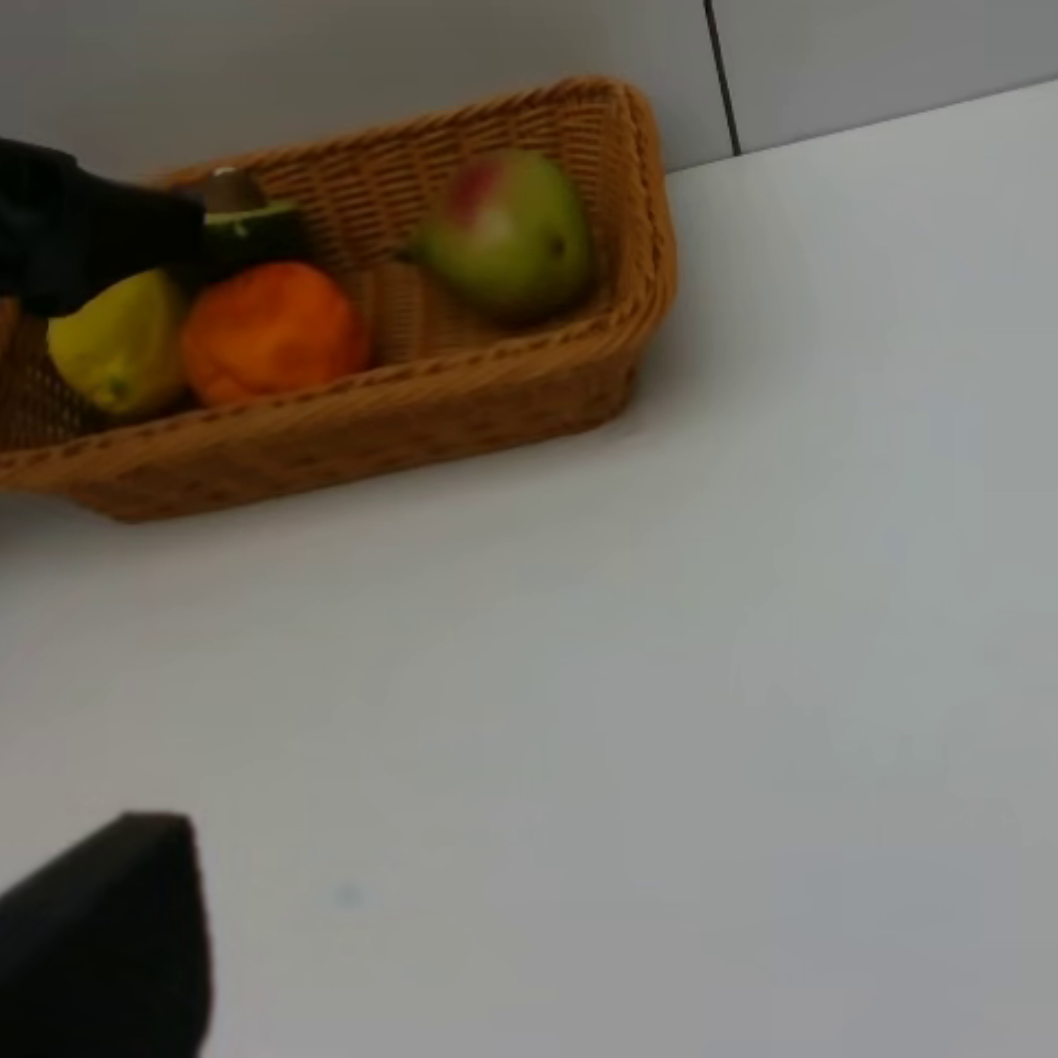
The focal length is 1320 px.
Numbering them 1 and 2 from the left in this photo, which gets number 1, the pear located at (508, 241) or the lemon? The lemon
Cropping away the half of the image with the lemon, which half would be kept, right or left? Right
